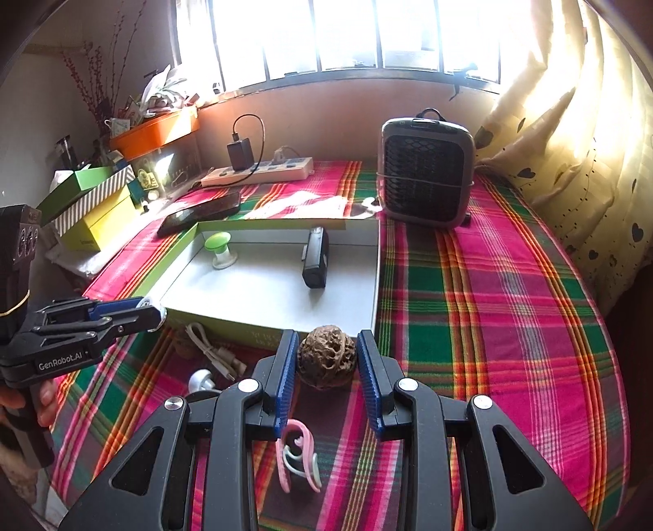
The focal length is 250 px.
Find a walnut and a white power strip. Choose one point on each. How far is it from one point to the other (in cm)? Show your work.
Walnut: pixel (327, 353), depth: about 10.8 cm
White power strip: pixel (296, 168), depth: about 44.7 cm
Offset in the image plane: about 24.1 cm
Depth offset = 44.7 - 10.8 = 33.9 cm
Distance = sqrt(offset in the image plane^2 + depth offset^2) = sqrt(24.1^2 + 33.9^2) = 41.6 cm
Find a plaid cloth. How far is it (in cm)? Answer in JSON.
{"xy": [484, 306], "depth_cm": 19.9}
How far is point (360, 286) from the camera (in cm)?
23.4
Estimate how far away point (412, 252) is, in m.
0.267
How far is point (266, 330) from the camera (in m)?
0.170
